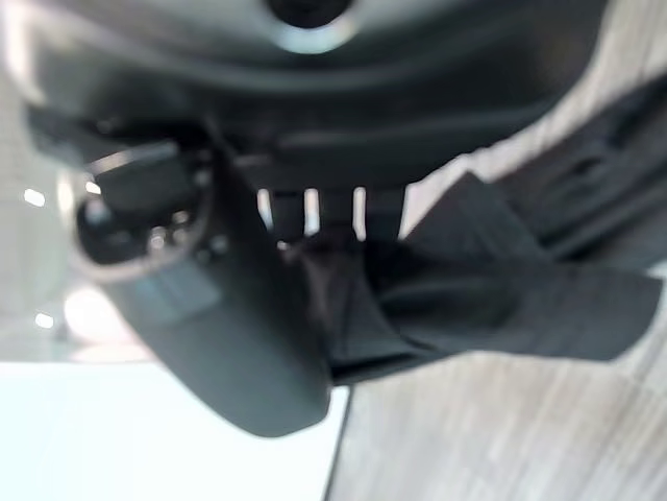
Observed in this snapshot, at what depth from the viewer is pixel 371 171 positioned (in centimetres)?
7.7

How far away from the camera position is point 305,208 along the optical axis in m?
0.106

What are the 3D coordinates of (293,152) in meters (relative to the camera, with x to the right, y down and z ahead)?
(-0.008, -0.023, 0.066)

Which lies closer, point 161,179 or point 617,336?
point 161,179

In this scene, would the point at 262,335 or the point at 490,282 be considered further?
the point at 490,282

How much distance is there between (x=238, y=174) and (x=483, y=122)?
51 mm

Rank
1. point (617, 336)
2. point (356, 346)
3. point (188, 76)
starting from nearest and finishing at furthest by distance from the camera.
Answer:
point (188, 76)
point (356, 346)
point (617, 336)

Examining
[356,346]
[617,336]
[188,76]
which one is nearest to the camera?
[188,76]

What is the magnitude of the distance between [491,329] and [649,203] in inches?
6.44

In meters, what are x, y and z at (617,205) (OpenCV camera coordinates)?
(0.159, -0.031, 0.175)

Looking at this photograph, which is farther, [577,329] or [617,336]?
[617,336]

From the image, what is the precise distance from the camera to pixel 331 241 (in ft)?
0.313

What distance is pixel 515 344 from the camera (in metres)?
0.087

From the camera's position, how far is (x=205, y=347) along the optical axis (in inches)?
2.46

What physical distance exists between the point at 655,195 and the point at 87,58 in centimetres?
24.5

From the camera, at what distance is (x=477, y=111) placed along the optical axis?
6.2cm

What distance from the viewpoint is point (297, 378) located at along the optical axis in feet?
0.240

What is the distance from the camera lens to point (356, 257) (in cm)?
9.1

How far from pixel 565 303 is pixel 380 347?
57 mm

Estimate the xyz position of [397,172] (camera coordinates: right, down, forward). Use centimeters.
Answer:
(1.6, -2.2, 7.9)

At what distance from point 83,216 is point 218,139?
28 mm

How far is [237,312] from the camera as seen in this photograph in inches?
2.37
